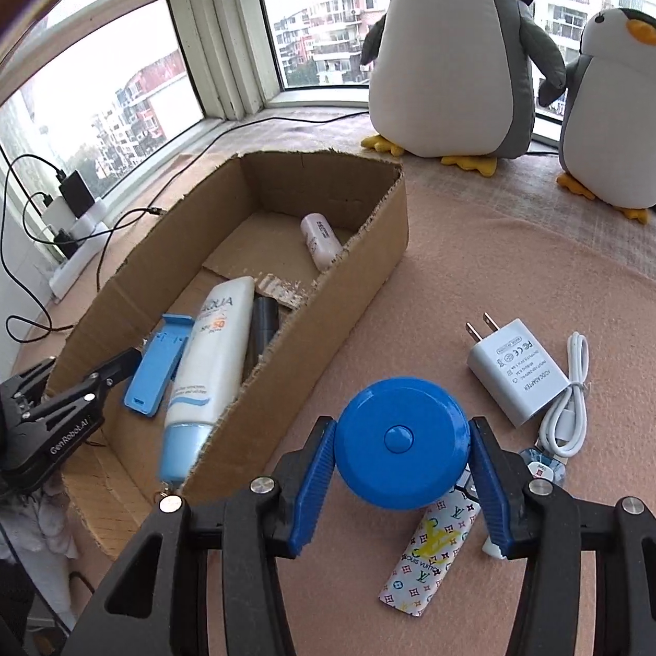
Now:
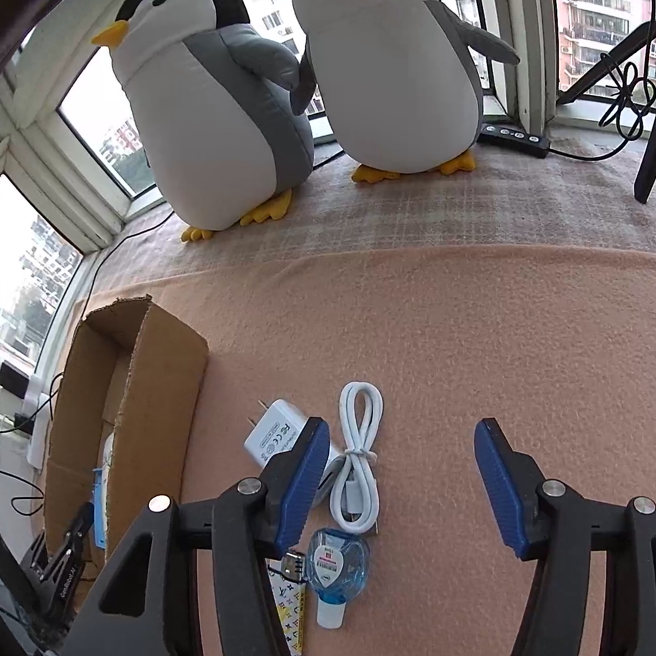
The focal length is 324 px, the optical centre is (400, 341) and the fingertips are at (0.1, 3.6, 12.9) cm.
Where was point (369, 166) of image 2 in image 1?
[576, 179]
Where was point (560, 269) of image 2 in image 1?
out of view
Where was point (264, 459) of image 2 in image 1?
[499, 364]
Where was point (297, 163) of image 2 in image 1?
[521, 142]
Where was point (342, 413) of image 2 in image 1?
[572, 351]
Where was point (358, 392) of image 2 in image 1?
[582, 341]
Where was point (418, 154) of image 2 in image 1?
[620, 192]
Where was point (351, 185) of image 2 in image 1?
[552, 184]
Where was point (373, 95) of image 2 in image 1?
[616, 133]
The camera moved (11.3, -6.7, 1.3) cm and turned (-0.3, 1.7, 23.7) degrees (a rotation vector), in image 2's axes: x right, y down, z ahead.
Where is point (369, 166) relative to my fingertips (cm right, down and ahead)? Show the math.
Match in image 1: (576, 179)
Lens distortion: too large to triangulate
Depth by eye: about 24.3 cm
Right of the camera: about -2.7 cm
Down from the camera: about -14.7 cm
From the fingertips = (right, down, depth) - fingertips = (-2.7, -14.7, 24.3) - (0.1, 3.6, 12.9) = (-2.8, -18.3, 11.4) cm
Between the fingers? no
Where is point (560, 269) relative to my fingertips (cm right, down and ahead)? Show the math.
Match in image 1: out of view, so can't triangulate
Depth by eye: about 17.6 cm
Right of the camera: about 9.7 cm
Down from the camera: about -4.3 cm
From the fingertips = (right, down, depth) - fingertips = (9.7, -4.3, 17.6) - (0.1, 3.6, 12.9) = (9.6, -7.9, 4.7) cm
Between the fingers? no
